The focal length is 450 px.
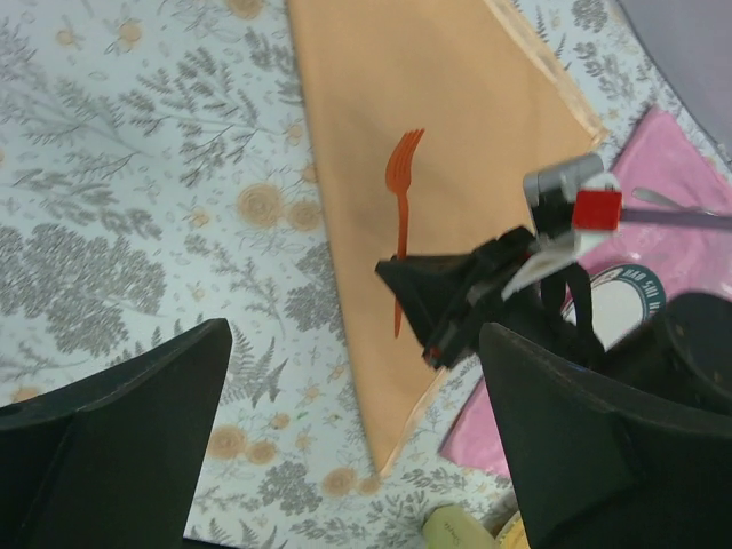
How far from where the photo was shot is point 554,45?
1.473 ft

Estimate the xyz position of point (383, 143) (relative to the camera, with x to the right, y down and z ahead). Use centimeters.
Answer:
(2.5, -12.4, 41.3)

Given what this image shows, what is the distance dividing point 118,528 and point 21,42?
35.5 centimetres

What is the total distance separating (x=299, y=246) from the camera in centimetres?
41.5

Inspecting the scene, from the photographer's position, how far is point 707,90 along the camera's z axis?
522 millimetres

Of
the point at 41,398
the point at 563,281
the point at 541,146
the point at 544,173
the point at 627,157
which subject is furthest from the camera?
the point at 627,157

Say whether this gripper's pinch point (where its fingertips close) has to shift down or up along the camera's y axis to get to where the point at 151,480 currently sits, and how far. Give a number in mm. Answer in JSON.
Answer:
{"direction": "down", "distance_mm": 26}

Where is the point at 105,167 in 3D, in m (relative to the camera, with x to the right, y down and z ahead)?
(-0.193, -0.085, 0.342)

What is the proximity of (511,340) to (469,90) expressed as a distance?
0.37 metres

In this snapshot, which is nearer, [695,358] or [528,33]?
[695,358]

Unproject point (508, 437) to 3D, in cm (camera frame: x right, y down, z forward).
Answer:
(4.1, 4.3, 12.2)

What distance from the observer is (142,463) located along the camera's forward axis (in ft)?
0.30

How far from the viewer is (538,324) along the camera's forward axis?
0.26 m

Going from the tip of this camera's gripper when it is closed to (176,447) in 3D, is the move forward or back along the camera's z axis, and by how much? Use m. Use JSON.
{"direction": "back", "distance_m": 0.041}

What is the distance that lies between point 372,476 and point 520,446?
458 mm

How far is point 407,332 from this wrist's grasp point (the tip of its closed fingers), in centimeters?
34.1

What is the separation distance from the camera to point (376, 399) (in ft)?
1.61

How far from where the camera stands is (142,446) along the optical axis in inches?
3.61

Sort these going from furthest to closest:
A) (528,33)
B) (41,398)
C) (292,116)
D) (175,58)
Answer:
(528,33)
(292,116)
(175,58)
(41,398)

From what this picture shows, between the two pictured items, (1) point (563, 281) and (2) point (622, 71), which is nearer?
(1) point (563, 281)

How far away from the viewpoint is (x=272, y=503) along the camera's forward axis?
48.9 centimetres

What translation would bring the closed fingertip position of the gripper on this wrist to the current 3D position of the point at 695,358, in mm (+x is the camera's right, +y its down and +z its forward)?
(137, 14, 28)

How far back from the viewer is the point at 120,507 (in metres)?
0.08

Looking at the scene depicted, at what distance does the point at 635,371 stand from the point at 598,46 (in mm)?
412

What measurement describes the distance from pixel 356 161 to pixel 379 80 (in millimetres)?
73

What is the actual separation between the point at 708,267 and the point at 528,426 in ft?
2.27

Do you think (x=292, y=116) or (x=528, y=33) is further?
(x=528, y=33)
